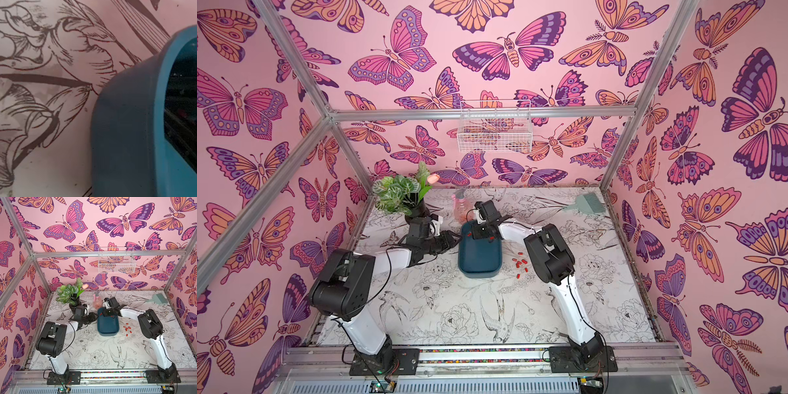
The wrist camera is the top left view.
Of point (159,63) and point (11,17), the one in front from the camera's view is point (159,63).
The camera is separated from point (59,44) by 16 cm.
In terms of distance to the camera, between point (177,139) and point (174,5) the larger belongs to point (174,5).
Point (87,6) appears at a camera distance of 17 cm.
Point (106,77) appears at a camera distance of 17 cm.
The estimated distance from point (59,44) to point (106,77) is 4 cm.
